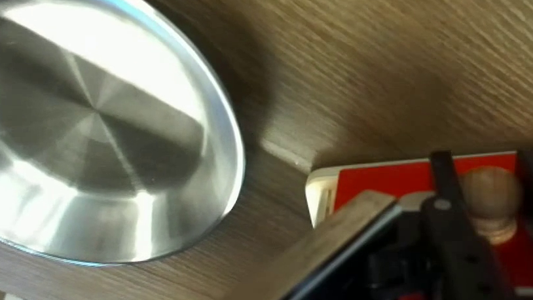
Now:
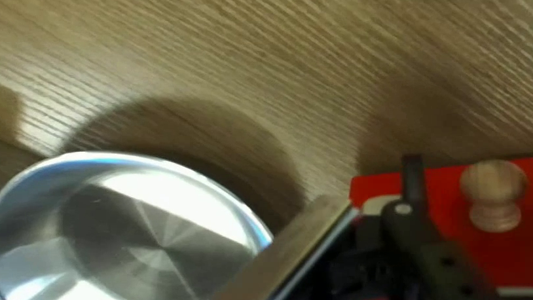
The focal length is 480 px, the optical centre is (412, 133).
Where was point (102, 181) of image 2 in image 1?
[15, 14]
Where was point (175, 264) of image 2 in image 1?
[111, 133]
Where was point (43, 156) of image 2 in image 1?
out of view
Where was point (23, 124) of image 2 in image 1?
out of view
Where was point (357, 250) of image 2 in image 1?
on the gripper
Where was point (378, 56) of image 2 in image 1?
out of view
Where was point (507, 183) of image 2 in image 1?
moved
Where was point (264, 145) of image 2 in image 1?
out of view
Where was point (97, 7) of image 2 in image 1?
out of view
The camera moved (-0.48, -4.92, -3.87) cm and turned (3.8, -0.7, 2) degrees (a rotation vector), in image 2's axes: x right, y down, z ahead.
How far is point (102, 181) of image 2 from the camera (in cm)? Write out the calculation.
Match in image 1: (15, 14)
Lens distortion: small
Without the rotation = (15, 14) rotated by (-3.8, 0.7, -2) degrees = (27, 62)
Shift in y = 62 - 181 = -119 px
Pixels from centre = 62 - 133 = -71 px
Depth = (focal length * move down - pixels from centre * move ahead) / shift = (480 * (-4.92) - (-71) * (-3.87)) / (-119) = (-2361.6 - 274.77) / (-119) = -2636.37 / (-119) = 22.2 cm
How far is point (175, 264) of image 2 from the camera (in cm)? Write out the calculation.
Match in image 1: (111, 133)
Lens distortion: small
Without the rotation = (111, 133) rotated by (-3.8, 0.7, -2) degrees = (119, 175)
Shift in y = 175 - 264 = -89 px
Pixels from centre = 175 - 133 = 42 px
Depth = (focal length * move down - pixels from centre * move ahead) / shift = (480 * (-4.92) - 42 * (-3.87)) / (-89) = (-2361.6 - (-162.54)) / (-89) = -2199.06 / (-89) = 24.7 cm
